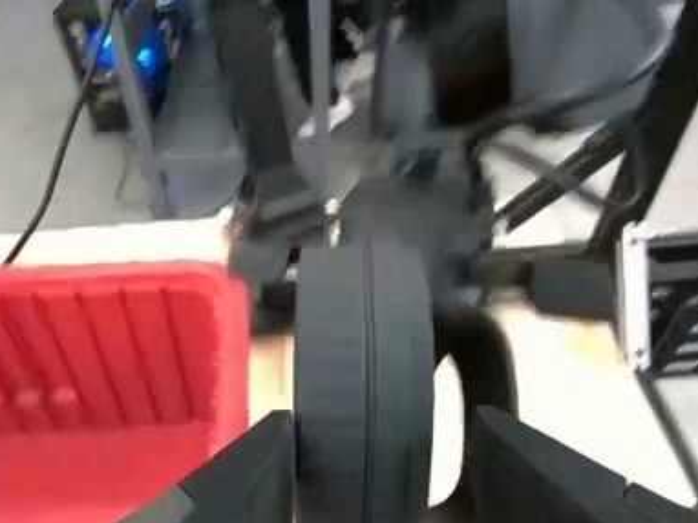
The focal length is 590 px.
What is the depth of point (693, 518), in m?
0.066
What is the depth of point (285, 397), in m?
0.615
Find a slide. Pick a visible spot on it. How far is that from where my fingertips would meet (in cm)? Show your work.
Where the fingertips would meet: at (389, 438), depth ≈ 11.0 cm
Slide: at (364, 412), depth ≈ 10.5 cm
Forward = object depth − fingertip depth = 10.5 − 11.0 = -0.5 cm
Right of the fingertips ≈ -0.5 cm
Down from the fingertips ≈ -0.5 cm
Total distance = √(forward² + right² + down²) = √((-0.5)² + (-0.5)² + (-0.5)²) = 0.9 cm
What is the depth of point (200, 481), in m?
0.074
